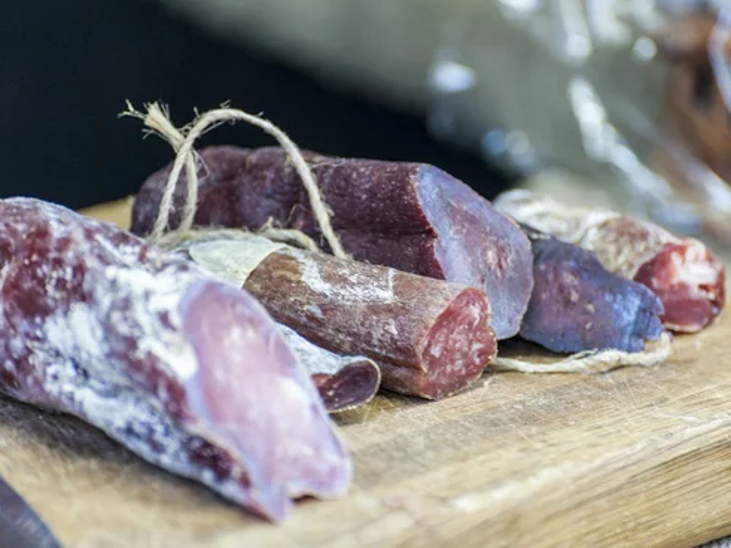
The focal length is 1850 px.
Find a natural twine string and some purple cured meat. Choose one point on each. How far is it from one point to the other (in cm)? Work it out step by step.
Natural twine string: at (191, 164), depth: about 75.4 cm
Purple cured meat: at (365, 216), depth: about 74.7 cm
Gap across the image: about 7.4 cm
Depth gap = 75.4 - 74.7 = 0.7 cm
Distance = sqrt(gap across the image^2 + depth gap^2) = sqrt(7.4^2 + 0.7^2) = 7.4 cm
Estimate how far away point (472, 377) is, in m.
0.716
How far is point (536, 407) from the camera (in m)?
0.705
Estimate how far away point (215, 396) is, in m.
0.600
